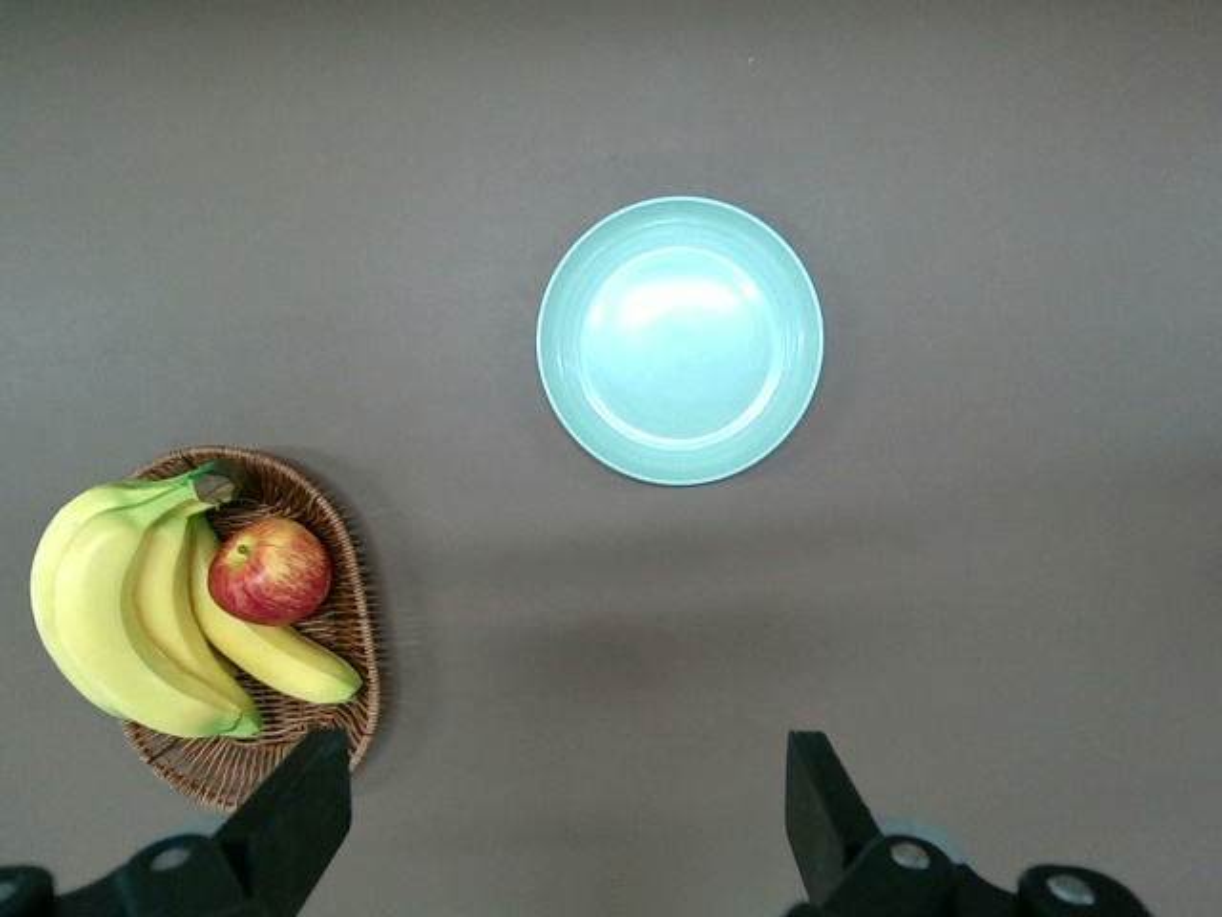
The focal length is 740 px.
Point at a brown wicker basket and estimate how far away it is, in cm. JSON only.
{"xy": [218, 768], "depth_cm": 57.0}
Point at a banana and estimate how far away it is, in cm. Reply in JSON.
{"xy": [277, 658], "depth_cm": 52.6}
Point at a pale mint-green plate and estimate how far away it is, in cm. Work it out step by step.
Pixel: (680, 323)
Opposite edges: (679, 197), (679, 484)
Span in the image = 484 - 197 = 287 px
True span ≈ 19.7 cm
Depth = focal length · true span / span in the image = 740 · 19.7 / 287 = 50.8 cm
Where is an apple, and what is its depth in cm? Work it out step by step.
Pixel: (270, 574)
Opposite edges: (270, 518), (270, 623)
Span in the image = 623 - 518 = 105 px
True span ≈ 7.1 cm
Depth = focal length · true span / span in the image = 740 · 7.1 / 105 = 50.0 cm
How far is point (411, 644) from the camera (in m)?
0.57
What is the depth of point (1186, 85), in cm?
50.2
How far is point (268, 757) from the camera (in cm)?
57.6
